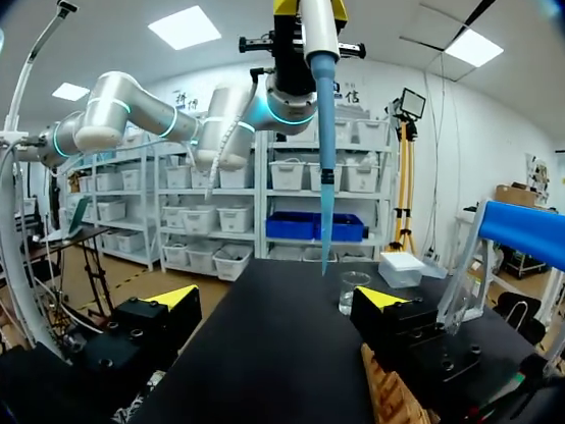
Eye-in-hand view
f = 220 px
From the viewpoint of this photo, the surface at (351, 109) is 216 centimetres away.
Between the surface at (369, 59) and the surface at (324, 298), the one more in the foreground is the surface at (324, 298).
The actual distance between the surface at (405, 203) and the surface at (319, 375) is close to 219 centimetres.
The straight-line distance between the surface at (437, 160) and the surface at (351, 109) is 123 centimetres.
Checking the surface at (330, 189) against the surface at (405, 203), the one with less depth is the surface at (330, 189).
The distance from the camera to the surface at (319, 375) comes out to 25 centimetres.
